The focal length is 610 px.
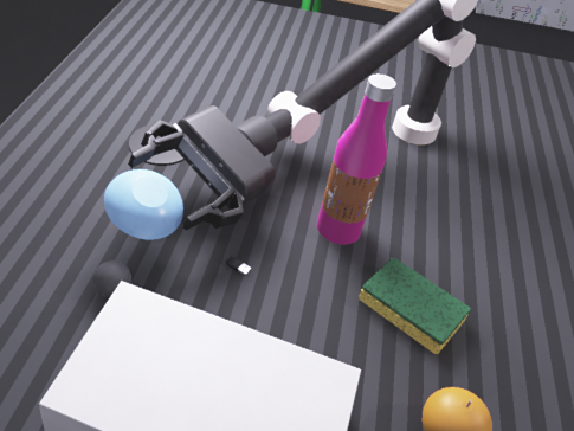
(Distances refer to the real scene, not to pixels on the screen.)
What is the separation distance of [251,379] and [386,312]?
0.719ft

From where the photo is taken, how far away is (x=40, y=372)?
0.611 metres

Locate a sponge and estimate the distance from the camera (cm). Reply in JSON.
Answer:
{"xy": [414, 304], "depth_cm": 72.6}

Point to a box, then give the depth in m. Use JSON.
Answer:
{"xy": [205, 412], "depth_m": 0.539}

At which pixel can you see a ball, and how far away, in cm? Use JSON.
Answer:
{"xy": [110, 277], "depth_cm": 66.3}

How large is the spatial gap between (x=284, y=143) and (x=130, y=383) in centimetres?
50.3

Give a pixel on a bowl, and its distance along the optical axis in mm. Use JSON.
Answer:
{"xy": [143, 204], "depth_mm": 673}

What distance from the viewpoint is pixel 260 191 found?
78.5 cm

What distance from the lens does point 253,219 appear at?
82.0 cm

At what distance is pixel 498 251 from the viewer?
85.0cm

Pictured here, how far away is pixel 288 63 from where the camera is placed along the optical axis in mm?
1133

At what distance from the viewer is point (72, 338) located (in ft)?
2.118

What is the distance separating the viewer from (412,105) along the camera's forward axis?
97.8 centimetres

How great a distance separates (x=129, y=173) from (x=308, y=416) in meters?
0.336

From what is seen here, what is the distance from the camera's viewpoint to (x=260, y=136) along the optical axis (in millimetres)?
797

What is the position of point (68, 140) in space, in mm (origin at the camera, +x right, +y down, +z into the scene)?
(-329, -113, 878)

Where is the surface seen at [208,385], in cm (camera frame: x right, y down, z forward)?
(-7.2, 15.4, 55.9)
